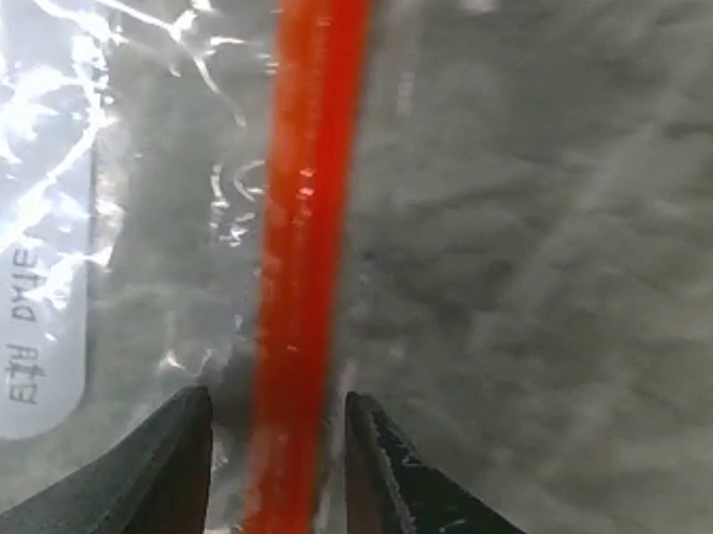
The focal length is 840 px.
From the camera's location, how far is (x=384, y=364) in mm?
152

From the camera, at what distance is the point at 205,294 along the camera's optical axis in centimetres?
14.4

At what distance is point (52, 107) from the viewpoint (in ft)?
0.425

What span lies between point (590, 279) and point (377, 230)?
3.9 centimetres

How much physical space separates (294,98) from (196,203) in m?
0.024

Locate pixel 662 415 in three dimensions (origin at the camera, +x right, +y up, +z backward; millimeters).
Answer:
(59, -29, -162)

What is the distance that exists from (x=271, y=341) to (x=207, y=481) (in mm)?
27

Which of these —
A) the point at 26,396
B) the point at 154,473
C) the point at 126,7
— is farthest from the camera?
the point at 26,396

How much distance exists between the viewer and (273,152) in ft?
0.445

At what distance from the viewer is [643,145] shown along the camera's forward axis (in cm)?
14.1

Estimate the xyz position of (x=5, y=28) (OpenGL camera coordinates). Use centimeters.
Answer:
(-5.3, 3.6, -12.5)

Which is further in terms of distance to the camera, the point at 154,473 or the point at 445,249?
the point at 445,249

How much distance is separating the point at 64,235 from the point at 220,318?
30mm

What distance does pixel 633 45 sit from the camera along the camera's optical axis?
0.135 metres

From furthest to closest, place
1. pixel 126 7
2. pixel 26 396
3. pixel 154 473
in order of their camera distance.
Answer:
pixel 26 396
pixel 126 7
pixel 154 473

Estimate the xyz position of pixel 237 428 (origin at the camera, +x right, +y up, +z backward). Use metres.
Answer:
(-0.022, -0.030, -0.154)

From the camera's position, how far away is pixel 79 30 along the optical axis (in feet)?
0.413

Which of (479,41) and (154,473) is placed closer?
(154,473)

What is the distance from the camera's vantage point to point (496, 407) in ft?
0.516

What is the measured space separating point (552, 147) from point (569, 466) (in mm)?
64

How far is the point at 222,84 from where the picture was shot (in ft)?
0.430
